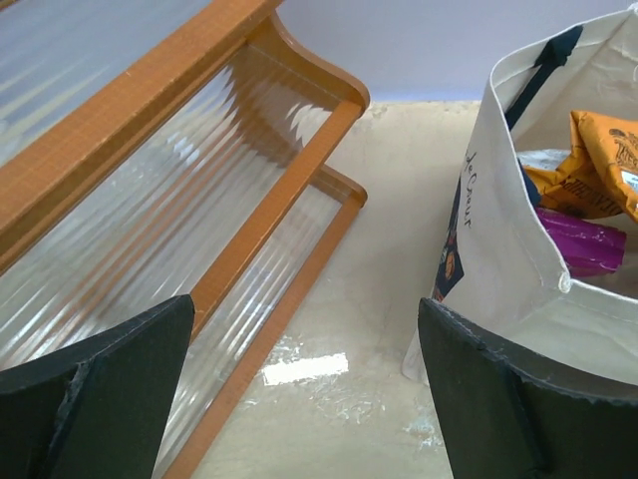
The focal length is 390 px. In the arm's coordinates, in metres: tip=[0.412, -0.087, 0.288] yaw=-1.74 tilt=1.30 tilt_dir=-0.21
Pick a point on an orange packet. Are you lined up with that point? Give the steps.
Orange packet: pixel (606, 150)
Spot straight below the gripper: (272, 384)
Gap right in the picture ≈ 0.224 m
Gap up in the picture ≈ 0.141 m
Picture right, in the arm's axes = (cos(yaw), sin(yaw)) = (cos(-1.74), sin(-1.74)) = (-0.168, -0.986)
Picture up, in the arm's axes = (-sin(yaw), cos(yaw)) = (0.986, -0.168)
Move = gap right · picture right + gap up · picture up = 0.224 · (-0.168, -0.986) + 0.141 · (0.986, -0.168) = (0.101, -0.245) m
New position = tip + move = (0.412, -0.087) + (0.101, -0.245) = (0.513, -0.332) m
Distance to move = √(0.101² + (-0.245)²) = 0.265 m
Lined up (within 0.02 m)? 0.265 ≥ 0.02, so no
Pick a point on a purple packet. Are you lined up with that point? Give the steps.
Purple packet: pixel (583, 244)
Spot straight below the gripper: (272, 384)
Gap right in the picture ≈ 0.265 m
Gap up in the picture ≈ 0.106 m
Picture right, in the arm's axes = (cos(yaw), sin(yaw)) = (cos(-1.74), sin(-1.74)) = (-0.168, -0.986)
Picture up, in the arm's axes = (-sin(yaw), cos(yaw)) = (0.986, -0.168)
Move = gap right · picture right + gap up · picture up = 0.265 · (-0.168, -0.986) + 0.106 · (0.986, -0.168) = (0.060, -0.279) m
New position = tip + move = (0.412, -0.087) + (0.060, -0.279) = (0.472, -0.366) m
Distance to move = √(0.060² + (-0.279)²) = 0.285 m
Lined up (within 0.02 m)? 0.285 ≥ 0.02, so no
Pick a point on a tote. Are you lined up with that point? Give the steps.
Tote: pixel (503, 269)
Spot straight below the gripper: (272, 384)
Gap right in the picture ≈ 0.139 m
Gap up in the picture ≈ 0.052 m
Picture right, in the arm's axes = (cos(yaw), sin(yaw)) = (cos(-1.74), sin(-1.74)) = (-0.168, -0.986)
Picture up, in the arm's axes = (-sin(yaw), cos(yaw)) = (0.986, -0.168)
Move = gap right · picture right + gap up · picture up = 0.139 · (-0.168, -0.986) + 0.052 · (0.986, -0.168) = (0.028, -0.146) m
New position = tip + move = (0.412, -0.087) + (0.028, -0.146) = (0.440, -0.233) m
Distance to move = √(0.028² + (-0.146)²) = 0.149 m
Lined up (within 0.02 m)? 0.149 ≥ 0.02, so no
